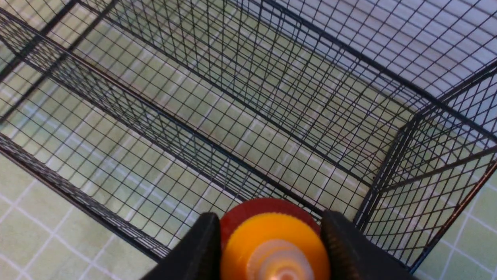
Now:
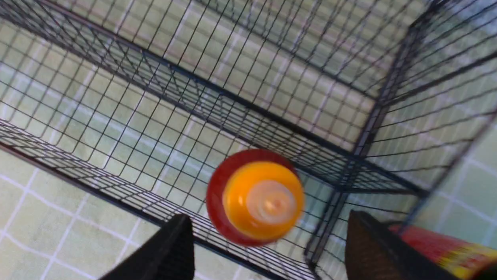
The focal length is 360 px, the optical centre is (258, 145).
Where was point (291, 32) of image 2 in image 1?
[301, 125]
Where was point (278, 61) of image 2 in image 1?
[289, 145]
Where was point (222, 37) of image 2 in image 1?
[245, 122]
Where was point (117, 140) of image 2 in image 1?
[146, 198]
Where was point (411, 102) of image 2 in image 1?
[401, 191]
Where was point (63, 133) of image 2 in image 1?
[100, 187]
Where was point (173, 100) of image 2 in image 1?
[198, 167]
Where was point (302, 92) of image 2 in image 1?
[308, 172]
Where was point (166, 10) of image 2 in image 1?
[203, 97]
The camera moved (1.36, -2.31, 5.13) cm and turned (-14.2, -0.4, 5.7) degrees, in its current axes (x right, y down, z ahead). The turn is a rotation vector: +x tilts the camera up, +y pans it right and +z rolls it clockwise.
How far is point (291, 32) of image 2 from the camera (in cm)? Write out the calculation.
Same point in image 1: (301, 125)
Lens distortion: small
Corrected for the turn = (301, 125) rotated by (14.2, 0.4, -5.7) degrees = (299, 28)
Parallax in x = 299 - 291 = 8 px, too small to triangulate
Estimated depth ≈ 33.5 cm
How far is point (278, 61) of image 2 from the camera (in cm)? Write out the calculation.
Same point in image 1: (289, 145)
Lens distortion: small
Corrected for the turn = (289, 145) rotated by (14.2, 0.4, -5.7) degrees = (288, 51)
Parallax in x = 288 - 278 = 10 px
Pixels from centre = 288 - 258 = 30 px
Depth = (focal length × move right - pixels from centre × move ahead) / parallax = (360 × 1.36 - 30 × 5.13) / 10 = (489.6 - 153.9) / 10 = 335.7 / 10 = 33.6 cm
